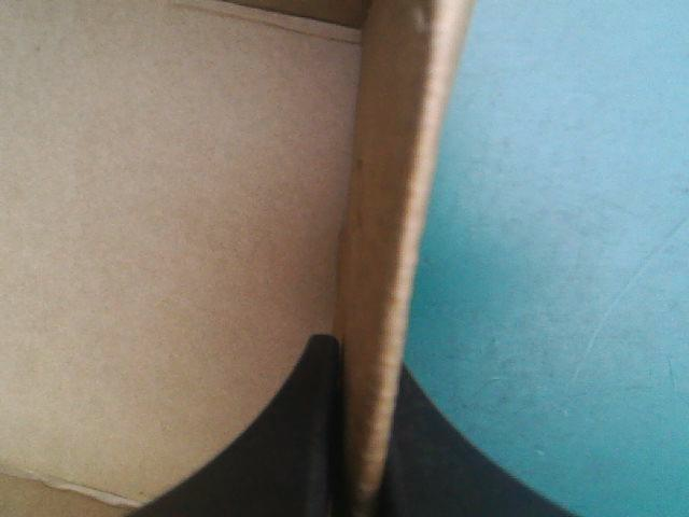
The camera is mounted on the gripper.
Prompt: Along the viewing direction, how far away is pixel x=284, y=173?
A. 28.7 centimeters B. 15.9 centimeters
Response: B

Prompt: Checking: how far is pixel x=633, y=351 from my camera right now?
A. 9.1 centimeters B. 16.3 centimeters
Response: B

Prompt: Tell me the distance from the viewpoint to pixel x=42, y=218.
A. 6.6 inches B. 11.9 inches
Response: A

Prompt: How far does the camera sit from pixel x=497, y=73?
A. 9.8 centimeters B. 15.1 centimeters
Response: B

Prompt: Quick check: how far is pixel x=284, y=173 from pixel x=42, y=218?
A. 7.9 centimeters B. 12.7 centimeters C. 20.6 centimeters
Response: A

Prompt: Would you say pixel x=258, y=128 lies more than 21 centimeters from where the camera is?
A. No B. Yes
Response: A

